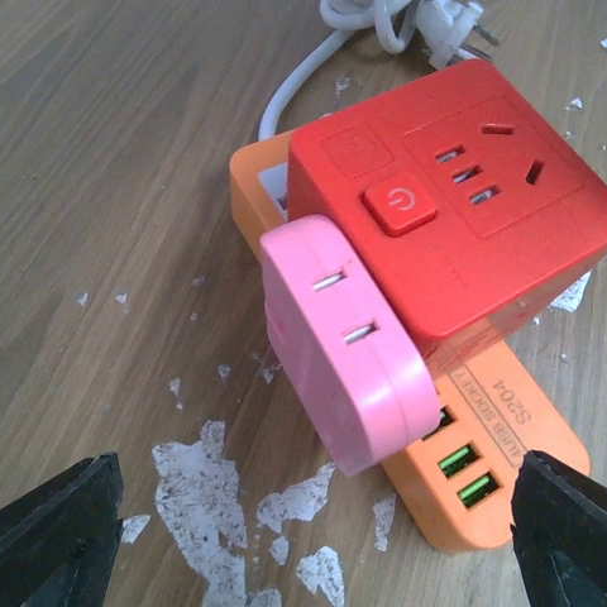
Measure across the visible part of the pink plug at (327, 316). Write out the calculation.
Physical span: about 5.2 cm
Edge pixels: (280, 227), (398, 450)
Span in the image = sqrt((398 - 280)^2 + (450 - 227)^2) = 252 px
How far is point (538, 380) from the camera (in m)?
0.19
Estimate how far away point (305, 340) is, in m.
0.10
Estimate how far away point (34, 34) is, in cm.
25.2
